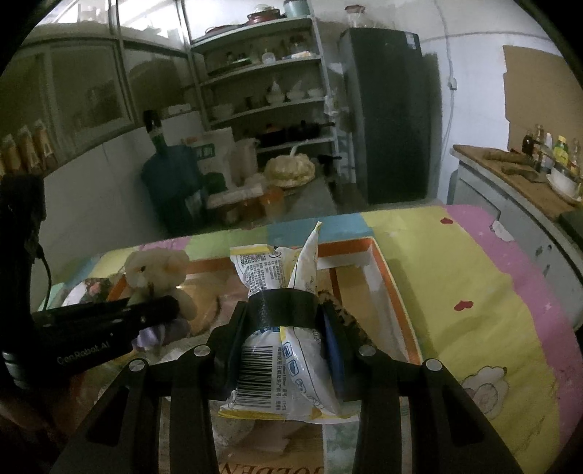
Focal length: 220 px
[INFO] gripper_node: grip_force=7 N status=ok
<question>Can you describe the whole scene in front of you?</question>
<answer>I see a kitchen-like room with a table covered in a colourful cloth, and an open box of assorted items on it. My dark gripper is holding a crinkly wrapped item over the box. Behind the table are open shelves, a tall dark cabinet and a wooden counter with bottles on the right.</answer>
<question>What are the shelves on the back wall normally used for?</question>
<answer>They are normally used for storing and displaying things such as dishes and kitchen items.</answer>
<question>From where the camera stands, is the snack packet at (277, 332) or the surface at (129, 307) closer?</question>
<answer>snack packet at (277, 332)</answer>
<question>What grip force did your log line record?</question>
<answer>The log line recorded a grip force of 7 N.</answer>
<question>Tell me the distance between the camera and the surface at (239, 135). Give it in m. Number only.</question>
<answer>1.776</answer>
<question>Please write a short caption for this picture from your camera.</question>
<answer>A robot gripper holds a shiny wrapped item above an open box on a colourful table.</answer>
